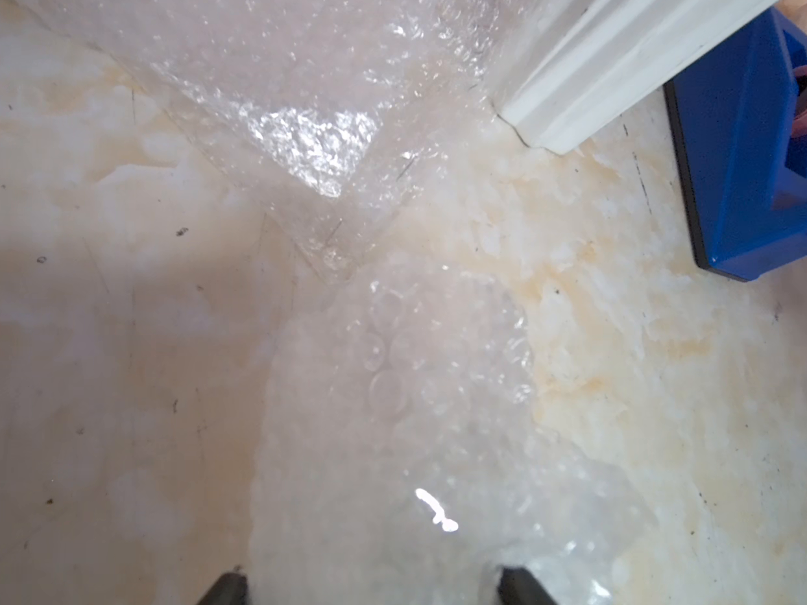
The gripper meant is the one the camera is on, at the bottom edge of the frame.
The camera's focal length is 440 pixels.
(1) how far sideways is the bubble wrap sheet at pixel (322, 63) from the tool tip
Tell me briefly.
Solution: Best guess: 0.016m to the left.
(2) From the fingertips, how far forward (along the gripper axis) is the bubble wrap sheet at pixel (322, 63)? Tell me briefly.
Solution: About 0.121m along the axis.
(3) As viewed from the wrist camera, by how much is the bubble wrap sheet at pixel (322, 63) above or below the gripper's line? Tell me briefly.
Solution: About 0.102m up.
